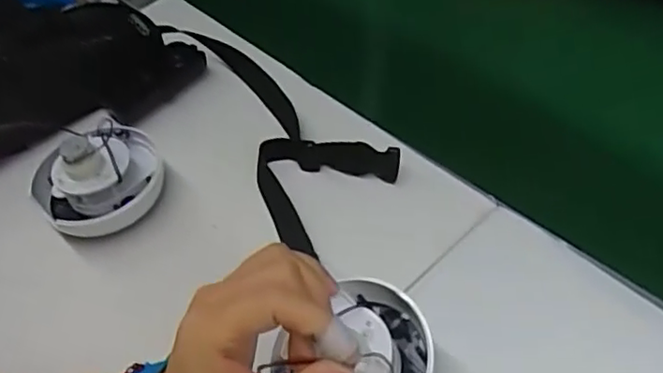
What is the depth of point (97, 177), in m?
0.509
